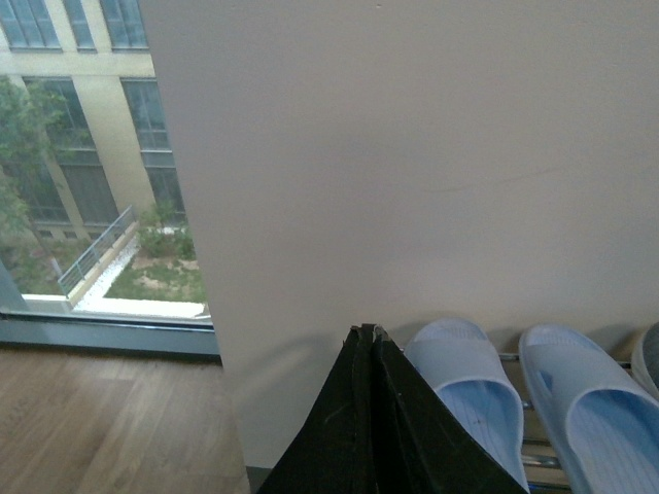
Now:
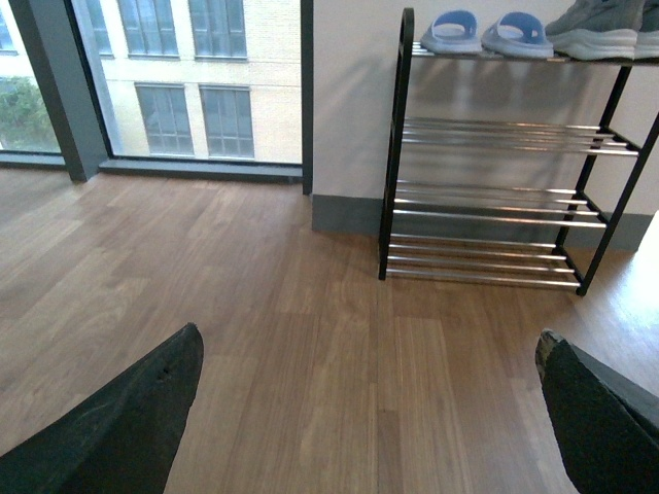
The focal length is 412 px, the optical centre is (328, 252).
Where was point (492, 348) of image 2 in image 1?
hidden
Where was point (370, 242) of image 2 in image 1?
hidden
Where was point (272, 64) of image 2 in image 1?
hidden
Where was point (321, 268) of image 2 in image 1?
hidden
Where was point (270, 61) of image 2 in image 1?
hidden
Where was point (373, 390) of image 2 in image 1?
hidden
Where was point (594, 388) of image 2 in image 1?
on the gripper
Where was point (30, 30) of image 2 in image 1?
out of view
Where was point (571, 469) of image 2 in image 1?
on the gripper
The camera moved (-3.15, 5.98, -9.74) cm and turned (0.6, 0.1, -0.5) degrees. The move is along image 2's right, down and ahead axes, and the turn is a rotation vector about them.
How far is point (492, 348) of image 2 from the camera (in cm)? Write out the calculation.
Match in image 1: hidden, so can't triangulate
Estimated depth ≈ 78.6 cm
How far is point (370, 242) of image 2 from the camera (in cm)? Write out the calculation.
Match in image 1: hidden, so can't triangulate
Estimated depth ≈ 113.2 cm
